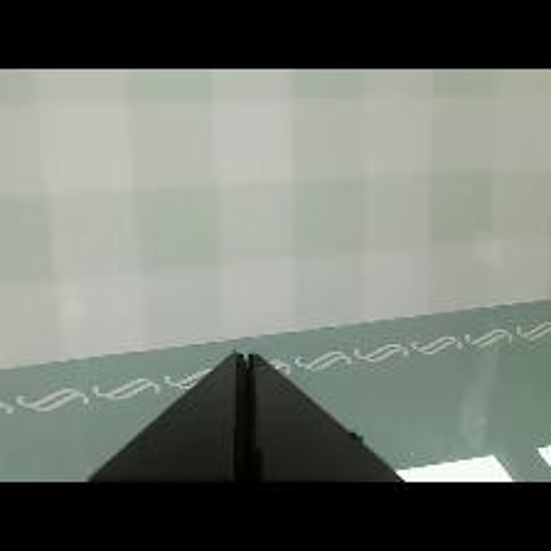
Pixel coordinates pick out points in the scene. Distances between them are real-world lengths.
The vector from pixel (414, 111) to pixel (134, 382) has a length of 20 cm.
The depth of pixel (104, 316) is 28 cm.
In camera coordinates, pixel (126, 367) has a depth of 29 cm.
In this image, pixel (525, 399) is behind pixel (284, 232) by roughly 6 cm.
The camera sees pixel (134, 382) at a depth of 29 cm.
